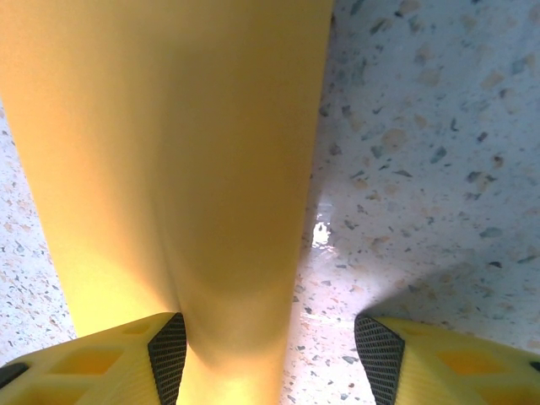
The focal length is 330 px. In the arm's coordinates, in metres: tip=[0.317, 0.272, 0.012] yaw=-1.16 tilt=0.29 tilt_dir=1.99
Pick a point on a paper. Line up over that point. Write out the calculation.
Paper: at (169, 152)
Going straight down, the gripper lands at: (279, 319)
Offset right in the picture ≈ -0.027 m
Offset up in the picture ≈ 0.049 m
Picture right, in the arm's axes = (cos(yaw), sin(yaw)) = (cos(-1.16), sin(-1.16)) = (0.399, -0.917)
Picture up, in the arm's axes = (-sin(yaw), cos(yaw)) = (0.917, 0.399)
Move = offset right · picture right + offset up · picture up = -0.027 · (0.399, -0.917) + 0.049 · (0.917, 0.399) = (0.034, 0.044) m
New position = tip + move = (0.317, 0.272) + (0.034, 0.044) = (0.351, 0.316) m
Length of the move = √(0.034² + 0.044²) = 0.056 m
Lined up to begin with (within 0.02 m)? 0.056 ≥ 0.02, so no
